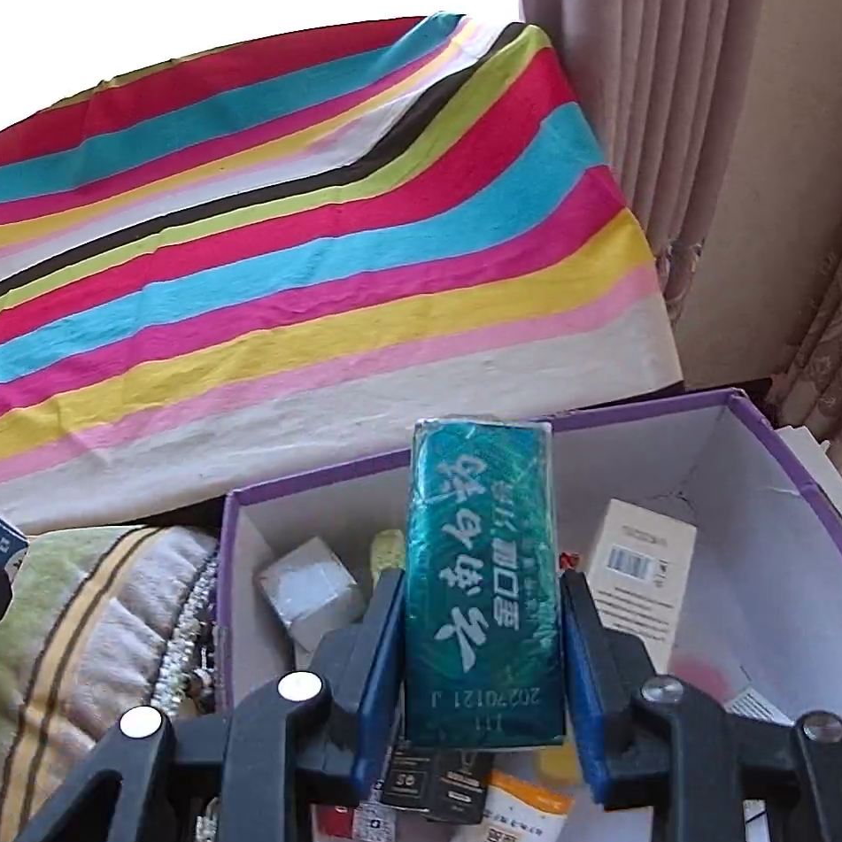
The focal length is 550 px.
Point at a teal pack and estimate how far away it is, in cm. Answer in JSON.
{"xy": [483, 676], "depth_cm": 9.4}
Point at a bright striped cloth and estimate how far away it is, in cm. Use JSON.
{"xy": [222, 269], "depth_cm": 38.8}
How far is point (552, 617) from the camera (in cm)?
10.0
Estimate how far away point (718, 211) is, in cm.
68.1
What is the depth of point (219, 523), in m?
0.264
